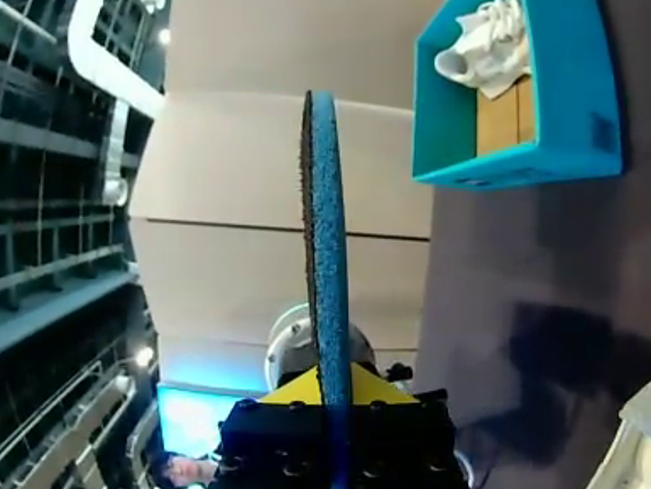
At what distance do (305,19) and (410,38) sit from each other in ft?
1.854

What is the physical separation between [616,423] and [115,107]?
605.9 cm

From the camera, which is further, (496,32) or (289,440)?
(496,32)

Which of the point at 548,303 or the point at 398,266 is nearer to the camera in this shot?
the point at 548,303

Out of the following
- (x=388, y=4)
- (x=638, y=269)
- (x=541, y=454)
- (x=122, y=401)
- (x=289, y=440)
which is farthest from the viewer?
(x=122, y=401)

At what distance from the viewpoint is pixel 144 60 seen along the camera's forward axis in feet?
15.649

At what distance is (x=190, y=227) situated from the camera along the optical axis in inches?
60.65

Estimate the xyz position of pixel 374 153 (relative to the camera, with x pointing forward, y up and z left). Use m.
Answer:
(1.738, 0.459, -0.245)

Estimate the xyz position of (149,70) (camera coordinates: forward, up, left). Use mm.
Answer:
(4898, 2866, 2963)

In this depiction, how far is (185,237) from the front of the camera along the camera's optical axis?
1.567 m

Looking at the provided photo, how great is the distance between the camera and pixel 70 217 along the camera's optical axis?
4.492 metres

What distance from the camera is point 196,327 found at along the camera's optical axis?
189.3 cm

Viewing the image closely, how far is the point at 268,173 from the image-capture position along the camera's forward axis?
1.632 m

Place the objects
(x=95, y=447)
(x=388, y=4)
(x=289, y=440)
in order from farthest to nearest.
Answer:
(x=95, y=447) → (x=388, y=4) → (x=289, y=440)

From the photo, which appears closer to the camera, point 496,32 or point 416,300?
point 496,32

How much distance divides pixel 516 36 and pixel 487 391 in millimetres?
579

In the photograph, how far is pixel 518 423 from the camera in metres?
0.443

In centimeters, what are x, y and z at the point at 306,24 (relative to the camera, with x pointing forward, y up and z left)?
(158.0, 112.7, 10.6)

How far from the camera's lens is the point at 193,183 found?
1.570 metres

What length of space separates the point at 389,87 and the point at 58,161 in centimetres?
479.3

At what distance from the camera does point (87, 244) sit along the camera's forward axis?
16.425 feet

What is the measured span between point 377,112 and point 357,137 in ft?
0.716

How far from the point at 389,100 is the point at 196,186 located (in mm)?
1110
